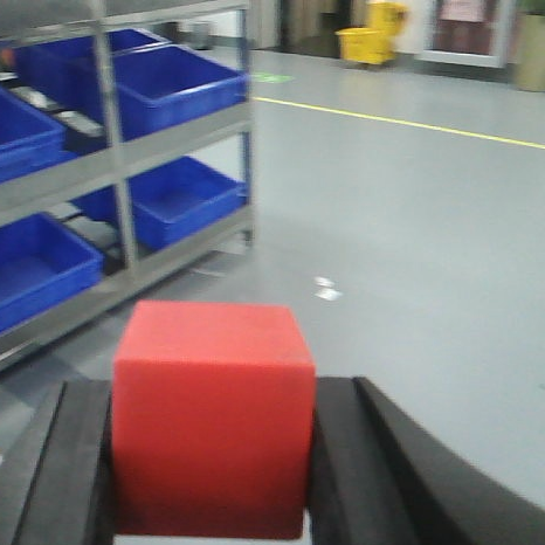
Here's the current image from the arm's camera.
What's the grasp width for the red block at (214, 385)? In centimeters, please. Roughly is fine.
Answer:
Just about 3 centimeters.
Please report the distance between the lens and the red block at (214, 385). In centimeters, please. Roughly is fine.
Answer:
Depth: 9 centimeters.
